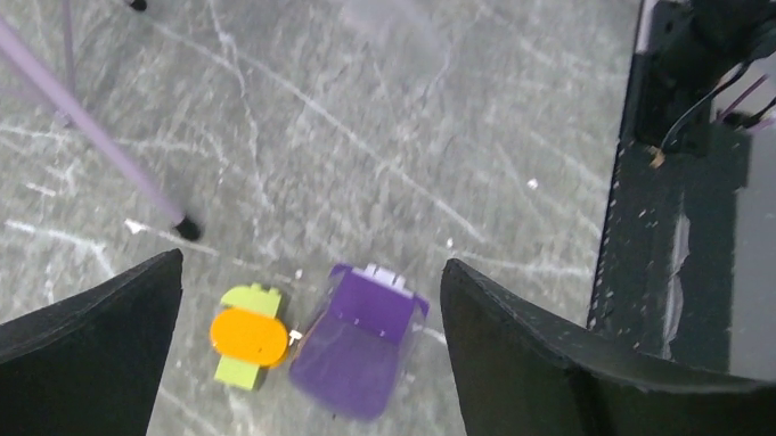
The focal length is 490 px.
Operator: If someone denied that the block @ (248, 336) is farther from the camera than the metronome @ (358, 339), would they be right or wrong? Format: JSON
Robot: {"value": "wrong"}
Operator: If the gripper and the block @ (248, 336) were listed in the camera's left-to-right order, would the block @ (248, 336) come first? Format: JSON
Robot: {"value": "yes"}
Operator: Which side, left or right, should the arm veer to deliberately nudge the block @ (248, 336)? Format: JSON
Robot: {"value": "left"}
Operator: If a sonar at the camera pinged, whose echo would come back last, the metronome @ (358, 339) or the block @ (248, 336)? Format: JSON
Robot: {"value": "the block"}
